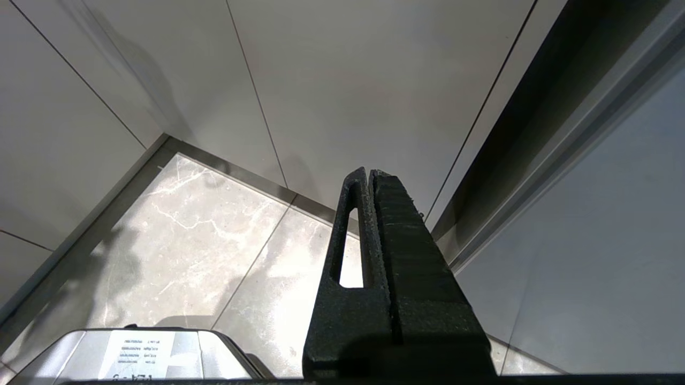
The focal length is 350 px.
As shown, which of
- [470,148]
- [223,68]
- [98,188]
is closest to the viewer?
[470,148]

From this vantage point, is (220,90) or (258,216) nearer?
(220,90)

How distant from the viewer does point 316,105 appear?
518 mm

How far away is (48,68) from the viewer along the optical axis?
62.4 centimetres

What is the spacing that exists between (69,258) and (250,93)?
2.462ft

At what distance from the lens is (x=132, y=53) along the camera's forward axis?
65.5 cm

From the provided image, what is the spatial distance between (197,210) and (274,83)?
0.562m

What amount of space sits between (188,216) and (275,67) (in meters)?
0.610

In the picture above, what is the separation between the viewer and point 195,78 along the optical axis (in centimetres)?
62.8

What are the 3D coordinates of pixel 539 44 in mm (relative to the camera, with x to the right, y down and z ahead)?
(161, -124, 281)

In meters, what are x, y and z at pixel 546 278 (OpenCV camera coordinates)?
(0.251, 0.105, 0.425)

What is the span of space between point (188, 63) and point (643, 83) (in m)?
0.621

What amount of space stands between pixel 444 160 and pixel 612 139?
0.238 metres

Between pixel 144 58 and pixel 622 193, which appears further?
pixel 144 58

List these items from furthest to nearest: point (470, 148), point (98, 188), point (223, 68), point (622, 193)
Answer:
point (98, 188)
point (223, 68)
point (470, 148)
point (622, 193)

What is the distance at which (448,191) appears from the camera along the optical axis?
1.684ft

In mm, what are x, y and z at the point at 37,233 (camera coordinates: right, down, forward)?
(-680, 87, 755)

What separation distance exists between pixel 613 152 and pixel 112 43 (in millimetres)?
804

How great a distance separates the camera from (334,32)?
39.0cm

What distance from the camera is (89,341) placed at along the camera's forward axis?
56.4 centimetres

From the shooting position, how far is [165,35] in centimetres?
55.5

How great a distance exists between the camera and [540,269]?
1.368 ft
